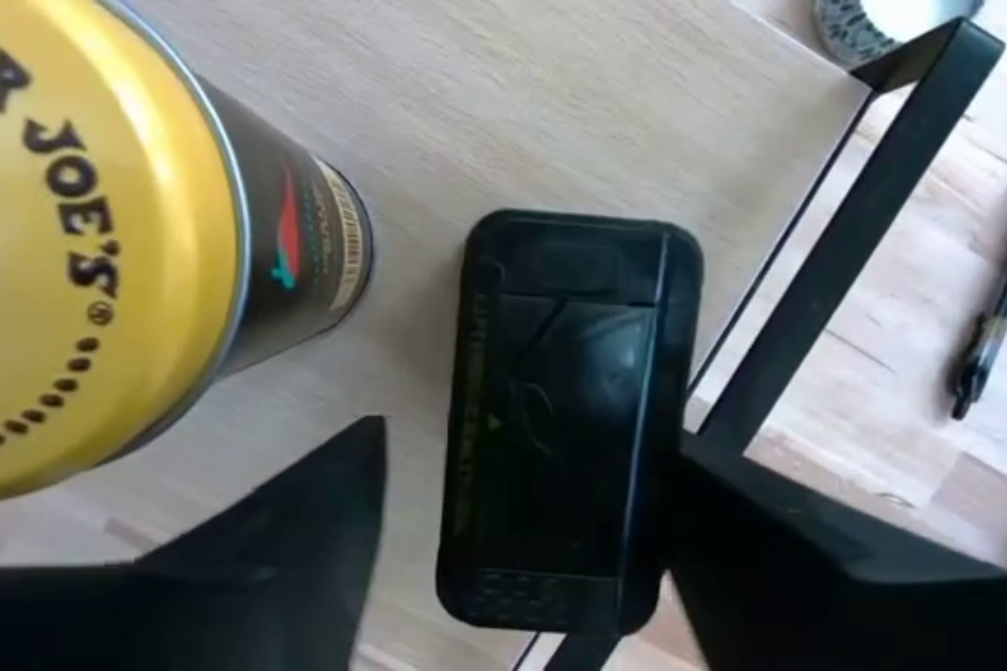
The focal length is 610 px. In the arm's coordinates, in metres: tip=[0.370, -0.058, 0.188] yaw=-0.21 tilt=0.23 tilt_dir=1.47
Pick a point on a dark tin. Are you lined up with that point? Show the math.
Dark tin: at (565, 410)
Where the gripper would land: (519, 440)
Error right in the image ~ 0.005 m
Error up in the image ~ 0.011 m
Image right, in the arm's axes = (cos(yaw), sin(yaw)) = (cos(-0.21), sin(-0.21)) = (0.978, -0.208)
Image up, in the arm's axes = (-sin(yaw), cos(yaw)) = (0.208, 0.978)
Move = error right * image right + error up * image up = 0.005 * (0.978, -0.208) + 0.011 * (0.208, 0.978) = (0.007, 0.010) m
Goal = tip + move = (0.370, -0.058) + (0.007, 0.010) = (0.377, -0.048) m
Length of the move = sqrt(0.007**2 + 0.010**2) = 0.012 m
Lined up (within 0.02 m)? 0.012 < 0.02, so yes
